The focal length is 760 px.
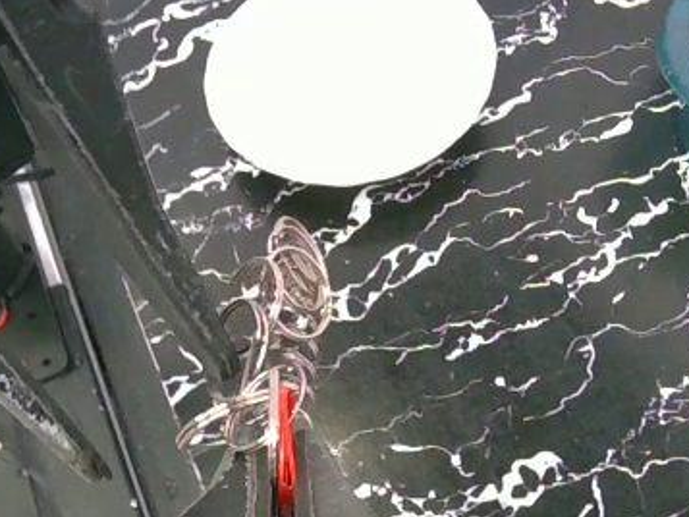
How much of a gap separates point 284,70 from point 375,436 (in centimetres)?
29.0

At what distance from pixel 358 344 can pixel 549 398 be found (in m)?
0.123

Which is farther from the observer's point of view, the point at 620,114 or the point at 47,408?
the point at 620,114

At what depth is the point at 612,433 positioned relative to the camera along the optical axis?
450mm

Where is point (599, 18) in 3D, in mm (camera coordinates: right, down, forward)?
(192, -181, 609)

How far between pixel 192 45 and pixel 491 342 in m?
0.353

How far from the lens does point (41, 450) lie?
18.55 inches

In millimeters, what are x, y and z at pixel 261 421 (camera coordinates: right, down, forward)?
(-14, 28, 126)

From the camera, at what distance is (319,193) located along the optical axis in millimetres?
555

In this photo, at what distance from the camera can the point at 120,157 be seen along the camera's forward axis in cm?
14.2

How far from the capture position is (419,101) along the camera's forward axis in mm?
562

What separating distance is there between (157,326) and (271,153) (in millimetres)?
144

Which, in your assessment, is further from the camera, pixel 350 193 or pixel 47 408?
pixel 350 193

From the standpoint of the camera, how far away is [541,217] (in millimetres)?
528

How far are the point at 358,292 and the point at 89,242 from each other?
20.7 centimetres

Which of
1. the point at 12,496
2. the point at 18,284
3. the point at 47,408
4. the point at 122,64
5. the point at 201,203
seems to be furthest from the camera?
the point at 122,64

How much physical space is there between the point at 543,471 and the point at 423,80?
0.290 meters

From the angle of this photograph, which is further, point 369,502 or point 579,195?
point 579,195

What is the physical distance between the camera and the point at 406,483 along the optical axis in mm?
445

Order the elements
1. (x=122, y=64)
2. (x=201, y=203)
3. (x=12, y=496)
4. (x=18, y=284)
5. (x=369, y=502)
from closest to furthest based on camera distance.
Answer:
(x=369, y=502) < (x=12, y=496) < (x=18, y=284) < (x=201, y=203) < (x=122, y=64)

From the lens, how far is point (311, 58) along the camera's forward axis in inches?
23.49

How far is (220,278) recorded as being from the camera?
0.527m

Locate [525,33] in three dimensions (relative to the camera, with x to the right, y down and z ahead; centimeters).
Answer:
(13.7, -17.0, 60.9)
